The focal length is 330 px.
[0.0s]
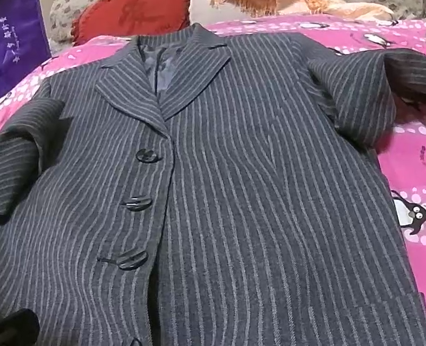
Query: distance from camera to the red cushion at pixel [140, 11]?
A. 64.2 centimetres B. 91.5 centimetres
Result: B. 91.5 centimetres
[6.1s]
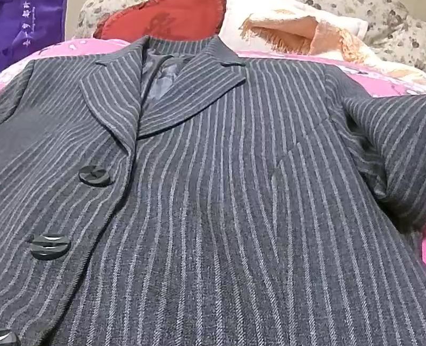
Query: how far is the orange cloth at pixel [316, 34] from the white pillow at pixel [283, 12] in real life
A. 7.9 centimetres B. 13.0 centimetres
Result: B. 13.0 centimetres
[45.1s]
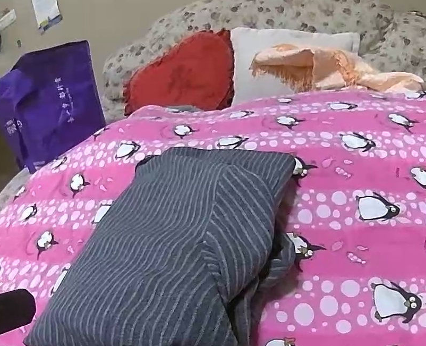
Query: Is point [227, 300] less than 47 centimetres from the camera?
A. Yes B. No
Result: A. Yes
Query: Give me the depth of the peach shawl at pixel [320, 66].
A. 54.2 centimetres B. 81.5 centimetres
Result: B. 81.5 centimetres
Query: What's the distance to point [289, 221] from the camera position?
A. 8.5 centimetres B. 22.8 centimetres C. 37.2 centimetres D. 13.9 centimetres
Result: C. 37.2 centimetres
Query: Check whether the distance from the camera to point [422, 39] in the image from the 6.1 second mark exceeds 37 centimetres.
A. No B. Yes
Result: B. Yes
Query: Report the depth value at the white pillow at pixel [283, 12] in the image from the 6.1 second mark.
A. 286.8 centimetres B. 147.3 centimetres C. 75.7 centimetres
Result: C. 75.7 centimetres
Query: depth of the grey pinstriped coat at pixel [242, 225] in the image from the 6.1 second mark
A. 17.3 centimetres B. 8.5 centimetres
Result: A. 17.3 centimetres
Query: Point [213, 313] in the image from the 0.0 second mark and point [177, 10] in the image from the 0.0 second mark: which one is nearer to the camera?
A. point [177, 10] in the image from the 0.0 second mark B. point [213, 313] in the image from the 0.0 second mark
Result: B. point [213, 313] in the image from the 0.0 second mark
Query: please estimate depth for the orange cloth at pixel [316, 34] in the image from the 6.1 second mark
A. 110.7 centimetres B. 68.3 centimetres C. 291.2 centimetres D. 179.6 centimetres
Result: B. 68.3 centimetres
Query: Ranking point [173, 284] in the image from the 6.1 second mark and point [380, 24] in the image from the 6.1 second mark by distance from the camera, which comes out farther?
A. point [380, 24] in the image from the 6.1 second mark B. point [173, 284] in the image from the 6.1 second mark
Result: A. point [380, 24] in the image from the 6.1 second mark
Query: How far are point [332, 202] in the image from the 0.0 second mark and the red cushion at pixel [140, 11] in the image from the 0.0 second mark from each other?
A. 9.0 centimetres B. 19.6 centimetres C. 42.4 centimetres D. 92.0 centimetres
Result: D. 92.0 centimetres
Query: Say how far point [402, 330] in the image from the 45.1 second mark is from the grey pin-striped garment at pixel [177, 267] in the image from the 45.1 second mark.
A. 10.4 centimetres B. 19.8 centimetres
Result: B. 19.8 centimetres
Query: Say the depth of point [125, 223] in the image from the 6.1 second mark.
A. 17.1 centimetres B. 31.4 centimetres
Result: A. 17.1 centimetres
